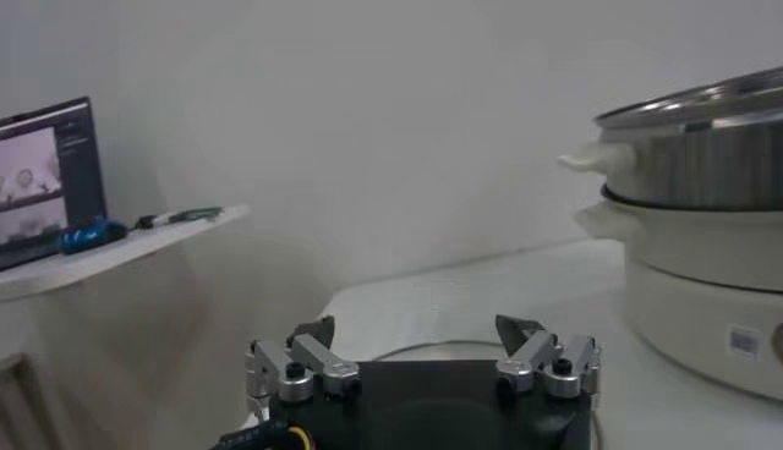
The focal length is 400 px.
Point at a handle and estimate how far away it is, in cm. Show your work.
Position in the image: (607, 158)
Edges: (558, 158), (635, 158)
Apparent span = 635 - 558 = 77 px
True span ~ 6.9 cm
Distance = focal length * true span / apparent span = 400 * 6.9 / 77 = 35.8 cm
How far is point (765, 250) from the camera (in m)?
0.26
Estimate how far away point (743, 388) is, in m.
0.29
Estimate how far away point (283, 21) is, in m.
0.70
